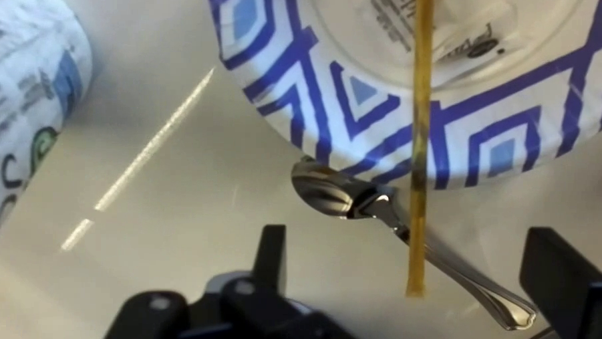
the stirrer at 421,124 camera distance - 16.8 cm
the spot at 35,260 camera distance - 25.2 cm
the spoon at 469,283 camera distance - 25.1 cm
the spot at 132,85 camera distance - 20.0 cm
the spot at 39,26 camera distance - 16.1 cm
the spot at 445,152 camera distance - 17.8 cm
